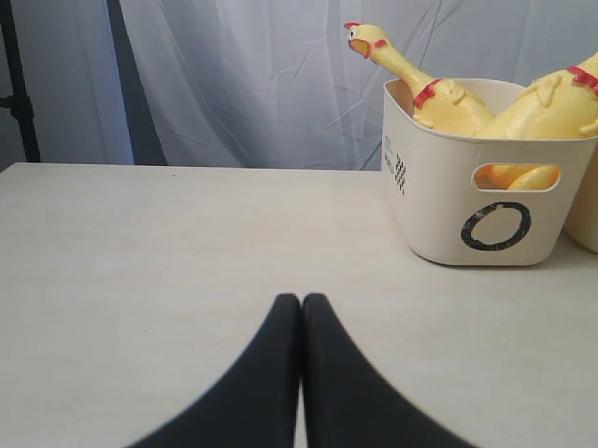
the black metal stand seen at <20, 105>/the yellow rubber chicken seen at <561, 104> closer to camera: the yellow rubber chicken
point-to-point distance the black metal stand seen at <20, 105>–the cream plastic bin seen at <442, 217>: 678 millimeters
